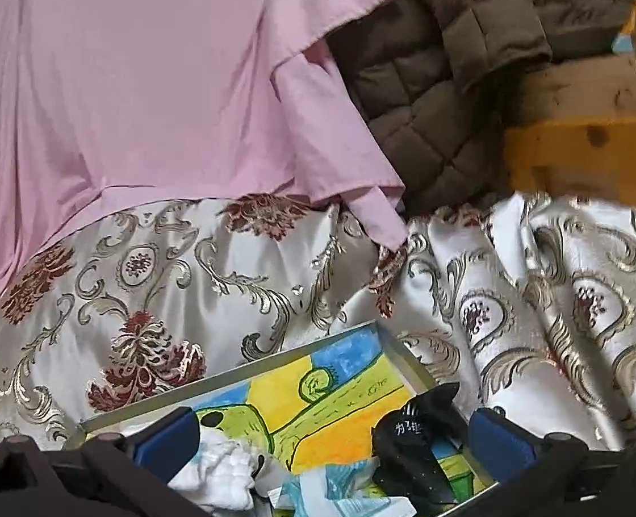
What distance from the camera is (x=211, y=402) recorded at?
384 millimetres

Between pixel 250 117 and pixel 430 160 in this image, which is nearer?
pixel 430 160

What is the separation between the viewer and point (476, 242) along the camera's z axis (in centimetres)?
39.3

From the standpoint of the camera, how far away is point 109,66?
0.776 m

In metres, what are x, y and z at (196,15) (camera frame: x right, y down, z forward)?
(-0.267, -0.542, 0.795)

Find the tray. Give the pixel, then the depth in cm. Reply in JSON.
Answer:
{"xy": [226, 374], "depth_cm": 39.1}

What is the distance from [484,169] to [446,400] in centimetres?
38.0

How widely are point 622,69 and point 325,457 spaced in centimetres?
46.1

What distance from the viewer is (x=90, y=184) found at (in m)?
0.781

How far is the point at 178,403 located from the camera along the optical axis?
0.388m

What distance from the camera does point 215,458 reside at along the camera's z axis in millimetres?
227

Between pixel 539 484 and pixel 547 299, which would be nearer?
pixel 539 484

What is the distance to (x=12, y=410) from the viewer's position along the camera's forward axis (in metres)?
0.363

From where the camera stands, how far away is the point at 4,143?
0.750 meters

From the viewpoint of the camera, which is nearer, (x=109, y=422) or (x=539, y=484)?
(x=539, y=484)

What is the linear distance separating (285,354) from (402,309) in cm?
15.8

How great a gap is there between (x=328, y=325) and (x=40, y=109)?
0.831 metres

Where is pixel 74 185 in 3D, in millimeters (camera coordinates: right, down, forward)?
(-526, -172, 798)
